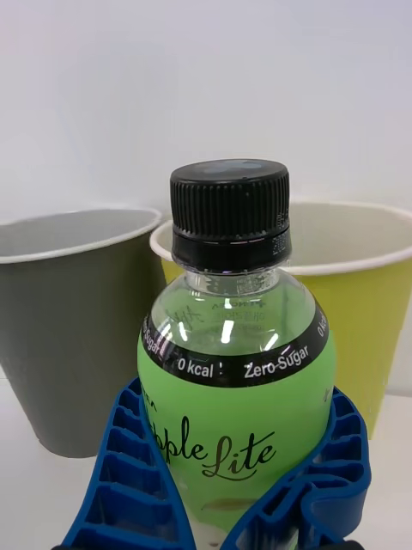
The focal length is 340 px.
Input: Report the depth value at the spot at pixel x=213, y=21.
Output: About 308 mm.
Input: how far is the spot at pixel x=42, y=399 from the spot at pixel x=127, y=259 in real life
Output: About 160 mm.
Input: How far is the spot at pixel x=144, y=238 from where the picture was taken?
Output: About 299 mm.
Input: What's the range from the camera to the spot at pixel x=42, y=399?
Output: About 316 mm.
